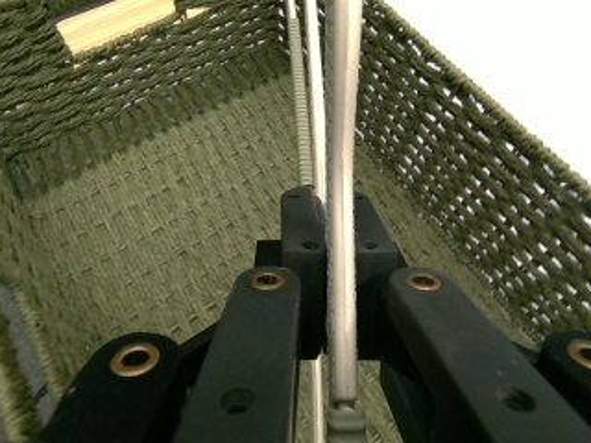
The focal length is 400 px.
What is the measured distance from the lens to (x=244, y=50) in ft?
1.172

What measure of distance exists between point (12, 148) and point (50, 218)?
63 millimetres

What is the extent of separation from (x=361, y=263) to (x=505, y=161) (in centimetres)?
17.2

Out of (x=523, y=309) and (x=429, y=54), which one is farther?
(x=523, y=309)

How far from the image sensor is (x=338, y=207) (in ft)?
0.254

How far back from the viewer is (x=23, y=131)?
29.3 cm

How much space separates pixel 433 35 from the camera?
0.402m

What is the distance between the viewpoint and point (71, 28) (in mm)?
359

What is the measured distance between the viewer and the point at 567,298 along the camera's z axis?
0.749 ft

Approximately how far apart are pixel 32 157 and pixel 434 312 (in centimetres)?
33.8

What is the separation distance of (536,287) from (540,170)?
3.22 inches

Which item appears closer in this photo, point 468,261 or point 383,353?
point 383,353

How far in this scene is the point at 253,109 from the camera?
1.119 ft

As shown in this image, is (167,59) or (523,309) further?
(167,59)

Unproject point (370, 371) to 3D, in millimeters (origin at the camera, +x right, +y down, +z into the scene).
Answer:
(48, 97, 258)

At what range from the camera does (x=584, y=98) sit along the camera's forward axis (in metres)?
0.376

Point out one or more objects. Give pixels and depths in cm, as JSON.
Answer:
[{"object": "pale bar", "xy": [344, 139], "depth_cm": 7.5}]

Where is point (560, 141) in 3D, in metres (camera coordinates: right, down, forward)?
(0.235, -0.071, 0.353)
